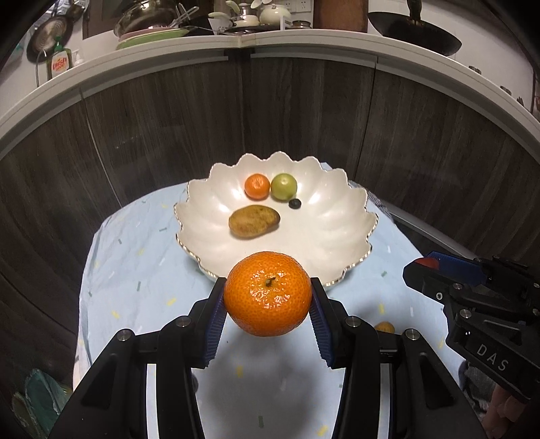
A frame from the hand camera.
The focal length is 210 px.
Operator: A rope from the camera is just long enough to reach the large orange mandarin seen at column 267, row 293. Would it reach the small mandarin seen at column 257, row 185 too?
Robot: No
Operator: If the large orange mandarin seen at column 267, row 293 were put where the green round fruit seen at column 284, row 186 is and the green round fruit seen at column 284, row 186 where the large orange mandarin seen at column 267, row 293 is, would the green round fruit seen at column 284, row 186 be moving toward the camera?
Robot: Yes
